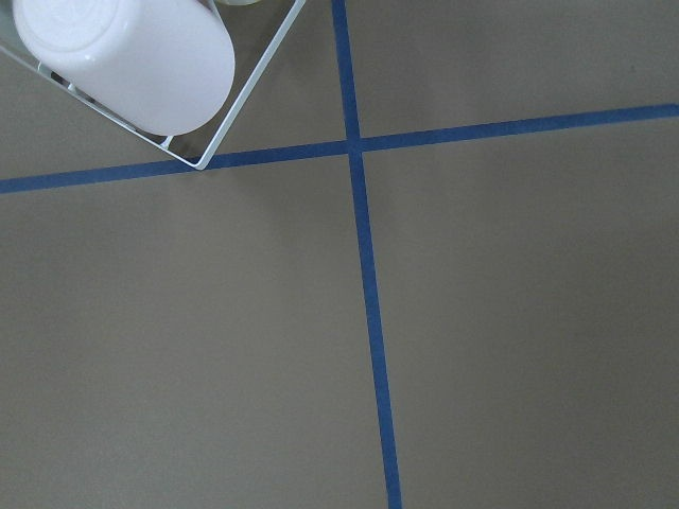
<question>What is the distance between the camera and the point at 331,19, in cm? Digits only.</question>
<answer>35.5</answer>
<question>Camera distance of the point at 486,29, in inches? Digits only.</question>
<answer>13.9</answer>
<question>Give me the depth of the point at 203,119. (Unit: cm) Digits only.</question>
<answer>26.7</answer>
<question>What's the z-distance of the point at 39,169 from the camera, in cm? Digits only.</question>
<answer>35.7</answer>
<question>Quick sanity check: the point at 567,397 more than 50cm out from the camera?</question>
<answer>nope</answer>
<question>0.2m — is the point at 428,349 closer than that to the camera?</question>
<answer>nope</answer>
